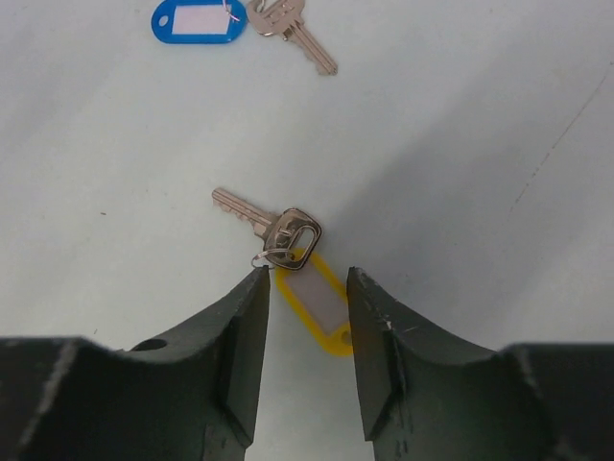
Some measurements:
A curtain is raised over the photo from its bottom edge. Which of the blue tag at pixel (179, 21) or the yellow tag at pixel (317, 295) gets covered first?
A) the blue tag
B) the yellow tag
B)

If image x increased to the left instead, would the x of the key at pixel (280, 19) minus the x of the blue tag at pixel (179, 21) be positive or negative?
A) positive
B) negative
B)

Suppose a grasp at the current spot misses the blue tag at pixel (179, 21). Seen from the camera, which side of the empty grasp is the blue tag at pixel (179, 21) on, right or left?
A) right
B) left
B)

